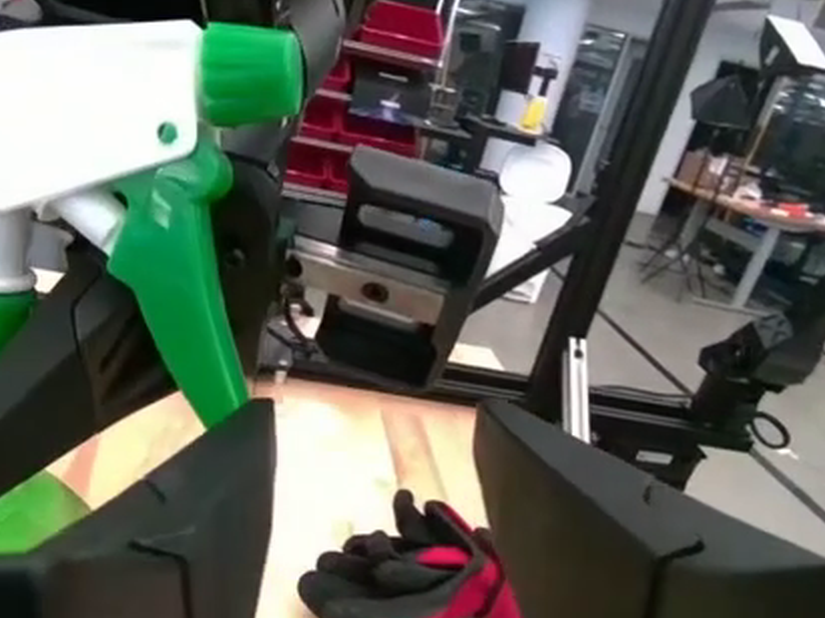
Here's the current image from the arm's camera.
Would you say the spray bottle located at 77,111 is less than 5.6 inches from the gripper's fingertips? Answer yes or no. Yes.
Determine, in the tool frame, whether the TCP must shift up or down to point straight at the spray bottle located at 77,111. Up.
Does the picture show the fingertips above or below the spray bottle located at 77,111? Below.
